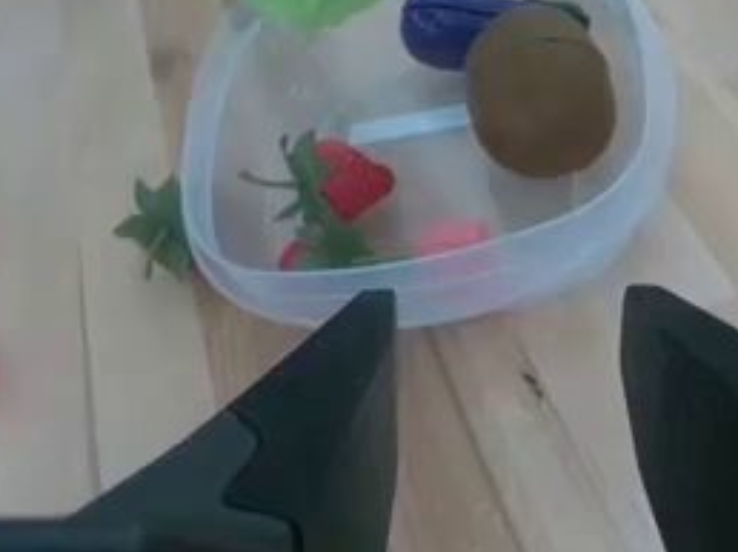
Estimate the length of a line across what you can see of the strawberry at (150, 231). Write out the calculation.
Actual span ~ 3.3 cm
Edges: (140, 181), (157, 265)
Apparent span = sqrt((157 - 140)**2 + (265 - 181)**2) = 86 px
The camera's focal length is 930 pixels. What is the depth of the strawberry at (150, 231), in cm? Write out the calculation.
Depth = focal length * actual span / apparent span = 930 * 3.3 / 86 = 35.7 cm
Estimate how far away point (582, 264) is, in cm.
27.5
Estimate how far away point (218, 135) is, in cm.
35.0
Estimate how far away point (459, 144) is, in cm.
36.6
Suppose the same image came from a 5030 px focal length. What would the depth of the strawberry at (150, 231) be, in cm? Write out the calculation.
Depth = focal length * actual span / apparent span = 5030 * 3.3 / 86 = 193.0 cm
